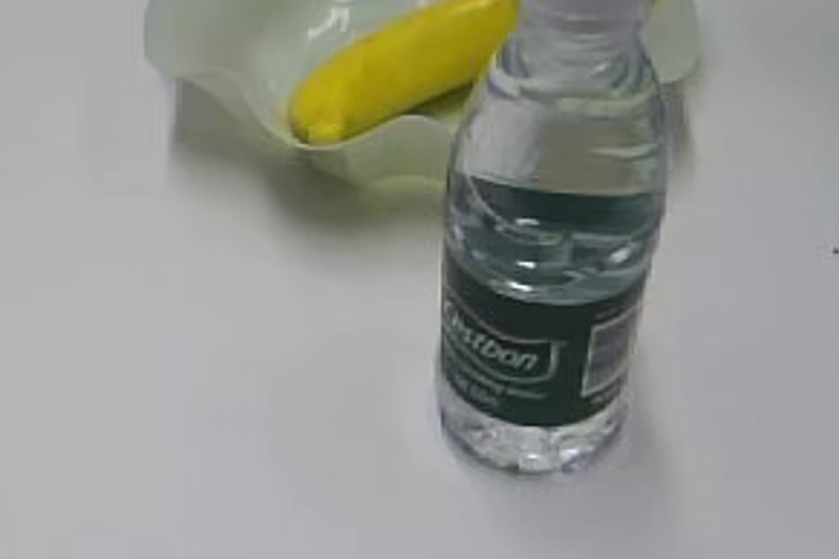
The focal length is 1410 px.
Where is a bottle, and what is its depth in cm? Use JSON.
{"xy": [560, 142], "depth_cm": 34.9}
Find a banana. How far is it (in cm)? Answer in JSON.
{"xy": [439, 47], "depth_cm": 53.8}
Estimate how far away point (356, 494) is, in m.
0.436
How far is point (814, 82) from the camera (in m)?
0.565
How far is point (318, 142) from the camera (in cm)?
50.9
